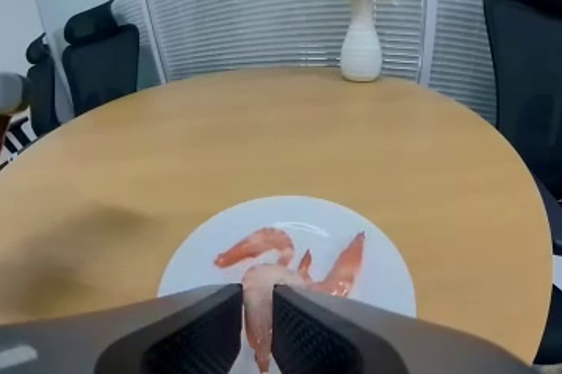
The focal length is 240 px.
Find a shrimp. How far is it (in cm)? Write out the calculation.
Position in the image: (266, 238)
Endpoints: (230, 247), (293, 246)
Size in pixels = sqrt((293 - 230)^2 + (247 - 246)^2) = 63 px
Actual size: about 4.4 cm
Depth = focal length * actual size / size in pixels = 240 * 4.4 / 63 = 16.8 cm
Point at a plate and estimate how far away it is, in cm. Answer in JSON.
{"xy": [320, 224], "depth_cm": 16.8}
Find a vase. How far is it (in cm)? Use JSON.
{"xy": [360, 58], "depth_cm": 50.3}
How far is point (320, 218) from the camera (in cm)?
17.3
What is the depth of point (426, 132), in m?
0.288
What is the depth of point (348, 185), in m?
0.216
